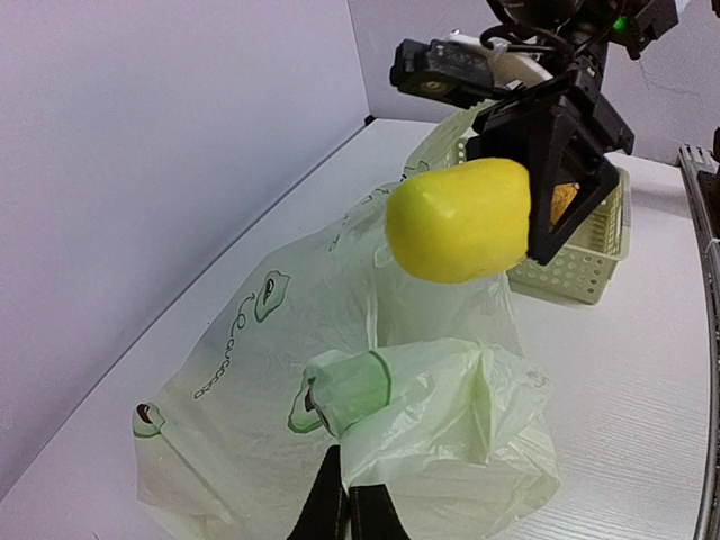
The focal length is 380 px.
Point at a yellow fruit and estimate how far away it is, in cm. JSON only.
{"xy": [458, 219], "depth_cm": 15.9}
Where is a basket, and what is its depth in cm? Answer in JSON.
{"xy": [578, 272], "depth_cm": 37.0}
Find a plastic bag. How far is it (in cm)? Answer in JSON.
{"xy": [228, 460], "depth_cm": 34.2}
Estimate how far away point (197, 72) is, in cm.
49.7
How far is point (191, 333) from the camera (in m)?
0.490
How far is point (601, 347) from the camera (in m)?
0.347
